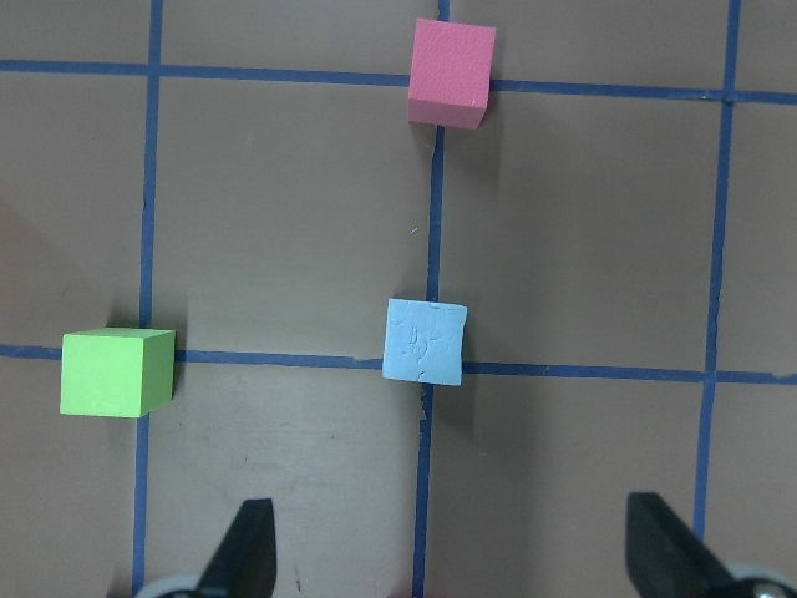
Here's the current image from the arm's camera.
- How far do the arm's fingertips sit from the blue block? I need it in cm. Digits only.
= 27
